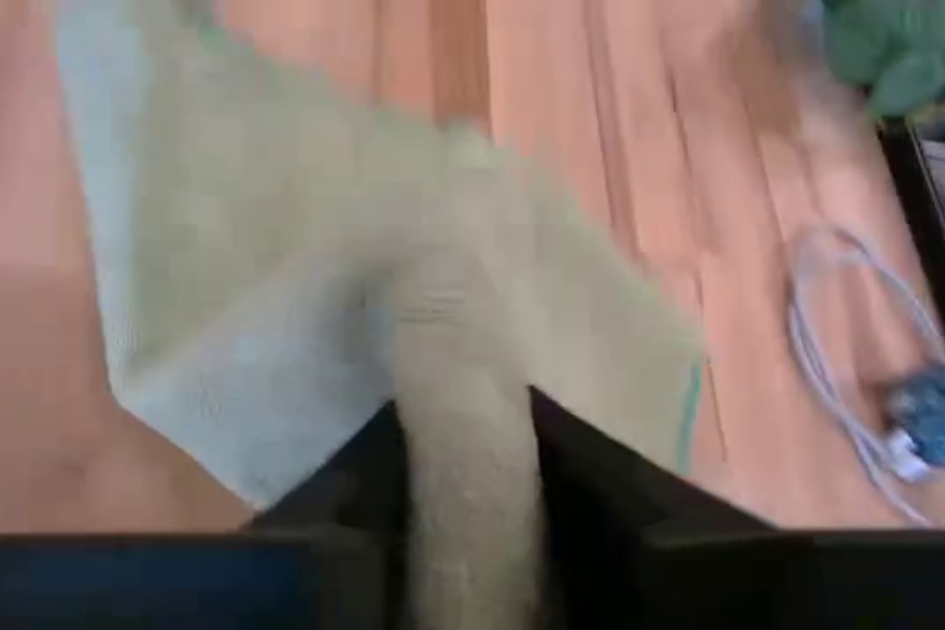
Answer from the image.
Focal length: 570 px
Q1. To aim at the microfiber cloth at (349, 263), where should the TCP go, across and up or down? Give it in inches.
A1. left by 1.4 inches / up by 0.2 inches

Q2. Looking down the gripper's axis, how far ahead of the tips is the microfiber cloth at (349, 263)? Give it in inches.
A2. 3.5 inches

